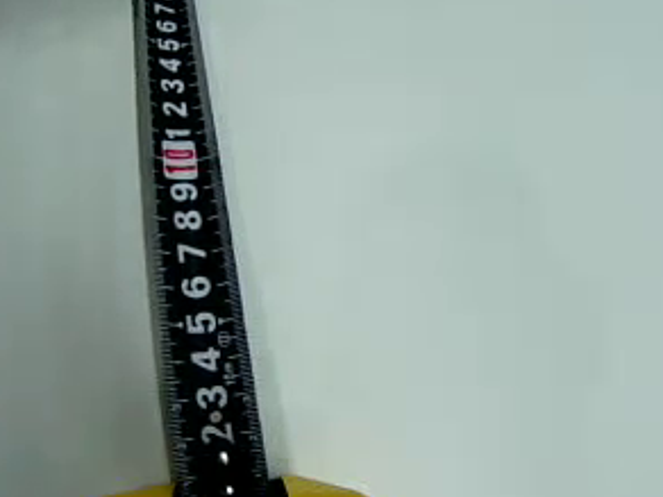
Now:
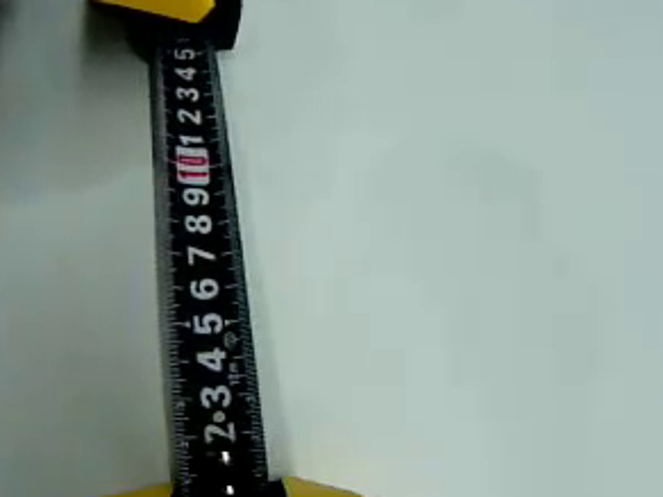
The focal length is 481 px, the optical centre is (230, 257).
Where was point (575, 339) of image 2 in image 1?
[507, 124]
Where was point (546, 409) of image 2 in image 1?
[486, 176]
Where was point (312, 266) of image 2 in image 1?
[259, 59]
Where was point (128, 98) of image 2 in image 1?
out of view
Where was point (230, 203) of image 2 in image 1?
[190, 10]
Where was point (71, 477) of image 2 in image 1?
[48, 235]
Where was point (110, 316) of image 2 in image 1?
[91, 104]
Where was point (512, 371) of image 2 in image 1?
[446, 140]
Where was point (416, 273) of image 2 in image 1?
[349, 64]
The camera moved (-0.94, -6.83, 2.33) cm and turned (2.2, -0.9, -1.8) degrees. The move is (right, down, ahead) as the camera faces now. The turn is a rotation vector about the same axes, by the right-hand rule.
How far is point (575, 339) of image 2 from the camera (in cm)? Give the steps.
Same point in image 1: (507, 124)
Lens distortion: too large to triangulate
Estimated depth ~ 13.1 cm
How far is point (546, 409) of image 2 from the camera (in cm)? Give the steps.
Same point in image 1: (486, 176)
Lens distortion: too large to triangulate
Estimated depth ~ 12.4 cm
